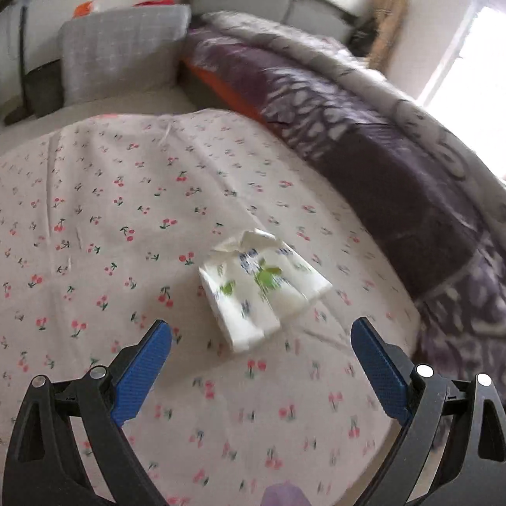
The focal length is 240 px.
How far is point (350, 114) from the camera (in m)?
0.350
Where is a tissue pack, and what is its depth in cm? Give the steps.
Pixel: (262, 288)
Edge pixels: (225, 240), (283, 320)
Apparent span = sqrt((283 - 225)**2 + (320 - 240)**2) = 99 px
Real span ~ 7.7 cm
Depth = focal length * real span / apparent span = 240 * 7.7 / 99 = 18.7 cm
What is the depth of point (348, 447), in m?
0.149
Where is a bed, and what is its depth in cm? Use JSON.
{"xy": [403, 175], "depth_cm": 28.4}
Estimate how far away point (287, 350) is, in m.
0.187
